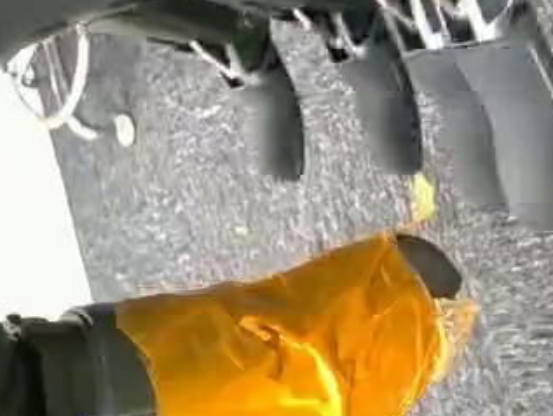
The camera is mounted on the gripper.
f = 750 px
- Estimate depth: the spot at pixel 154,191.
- 1.18 m
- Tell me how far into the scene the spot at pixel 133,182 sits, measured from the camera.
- 1.22 m
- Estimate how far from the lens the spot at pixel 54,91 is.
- 1.29 m
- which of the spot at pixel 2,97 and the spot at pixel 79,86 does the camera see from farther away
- The spot at pixel 2,97
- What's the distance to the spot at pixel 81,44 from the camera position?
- 1.16 m
